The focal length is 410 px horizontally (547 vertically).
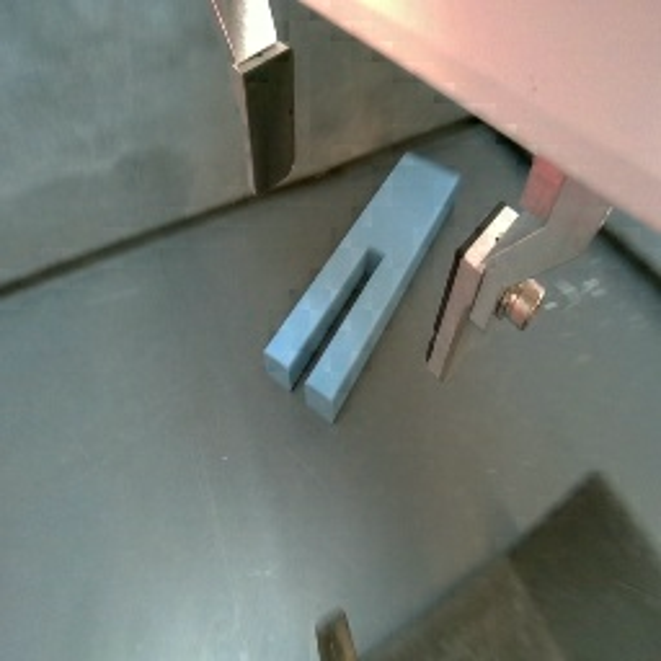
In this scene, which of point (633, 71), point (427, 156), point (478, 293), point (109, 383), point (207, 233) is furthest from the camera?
point (427, 156)

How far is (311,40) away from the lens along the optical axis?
10.46 inches

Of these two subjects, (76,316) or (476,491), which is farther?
(76,316)

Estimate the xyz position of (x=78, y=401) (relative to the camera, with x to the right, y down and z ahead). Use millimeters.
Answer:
(-122, 26, 201)

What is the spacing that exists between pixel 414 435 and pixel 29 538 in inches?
6.67

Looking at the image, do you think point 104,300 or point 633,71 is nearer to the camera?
point 633,71

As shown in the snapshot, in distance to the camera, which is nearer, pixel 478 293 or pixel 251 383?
pixel 478 293

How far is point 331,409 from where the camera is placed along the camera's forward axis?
0.602 feet

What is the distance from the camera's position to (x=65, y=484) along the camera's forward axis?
18.0 cm

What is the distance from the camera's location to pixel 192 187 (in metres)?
0.256

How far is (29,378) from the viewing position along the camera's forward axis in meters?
0.209

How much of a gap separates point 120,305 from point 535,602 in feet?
0.750

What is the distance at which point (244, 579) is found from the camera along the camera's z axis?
15.9 centimetres

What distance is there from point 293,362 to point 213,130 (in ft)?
0.449

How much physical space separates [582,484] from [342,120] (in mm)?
217

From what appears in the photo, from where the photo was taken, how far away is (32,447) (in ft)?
0.621

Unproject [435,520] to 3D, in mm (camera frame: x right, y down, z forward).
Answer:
(47, 58, 168)

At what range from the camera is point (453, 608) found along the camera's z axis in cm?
14.5

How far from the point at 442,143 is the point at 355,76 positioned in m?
0.078

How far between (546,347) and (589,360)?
21mm

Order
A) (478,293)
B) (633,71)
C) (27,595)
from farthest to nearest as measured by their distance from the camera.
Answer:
(27,595) → (478,293) → (633,71)

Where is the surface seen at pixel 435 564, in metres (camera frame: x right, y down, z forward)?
(0.045, 0.069, 0.159)

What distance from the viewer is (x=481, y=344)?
0.693ft
